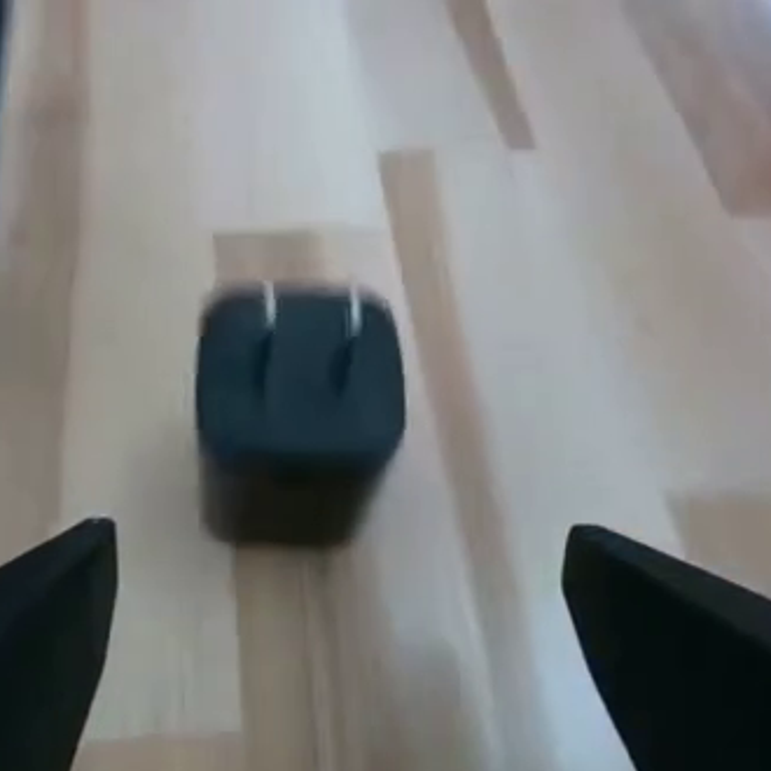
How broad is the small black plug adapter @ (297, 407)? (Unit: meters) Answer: ~0.031 m.
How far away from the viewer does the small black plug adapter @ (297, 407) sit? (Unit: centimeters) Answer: ~11.3 cm.
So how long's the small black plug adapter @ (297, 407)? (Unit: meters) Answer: ~0.046 m.
